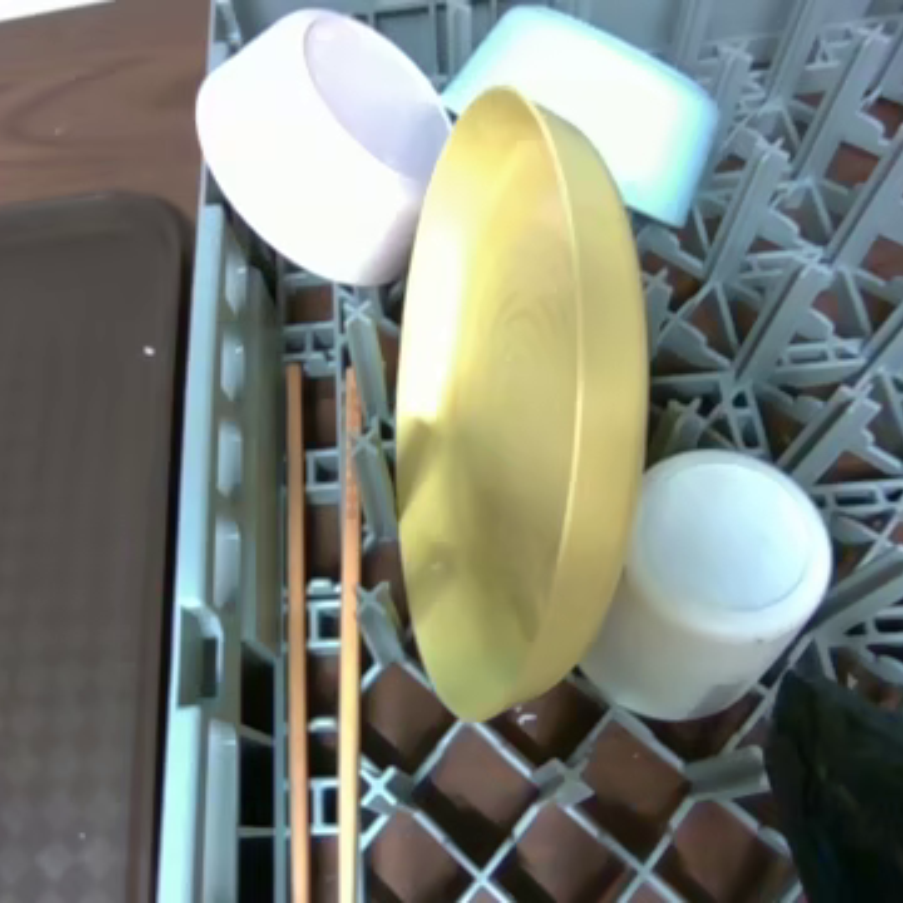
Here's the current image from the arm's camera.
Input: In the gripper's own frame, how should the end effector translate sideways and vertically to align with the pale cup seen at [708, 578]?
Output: right by 9.8 cm and down by 5.4 cm
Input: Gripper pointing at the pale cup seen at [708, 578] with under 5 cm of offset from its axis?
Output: no
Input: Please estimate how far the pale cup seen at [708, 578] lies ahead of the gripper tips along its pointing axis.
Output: about 11.7 cm
